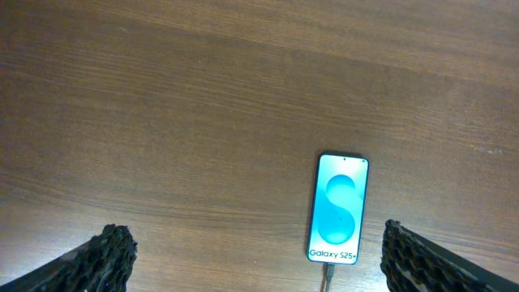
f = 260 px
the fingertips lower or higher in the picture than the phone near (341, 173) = lower
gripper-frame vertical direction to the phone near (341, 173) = down
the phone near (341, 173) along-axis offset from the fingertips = 0.255 meters
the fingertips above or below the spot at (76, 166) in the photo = below
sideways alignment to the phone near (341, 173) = right 0.119 meters
